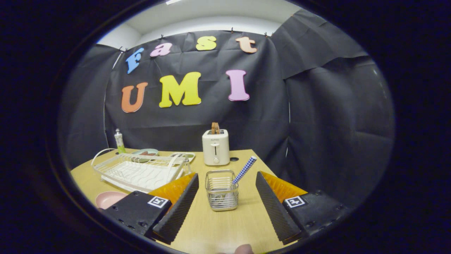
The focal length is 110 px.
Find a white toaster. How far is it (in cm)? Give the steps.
Pixel: (215, 141)
Opposite edges: (203, 148), (228, 146)
Apparent size = √((228 - 203)² + (148 - 146)²) = 25 px
Real size ≈ 11.7 cm
Depth = focal length × real size / apparent size = 110 × 11.7 / 25 = 51.5 cm
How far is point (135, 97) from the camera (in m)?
0.694
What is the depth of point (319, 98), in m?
0.496
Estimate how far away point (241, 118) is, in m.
0.864
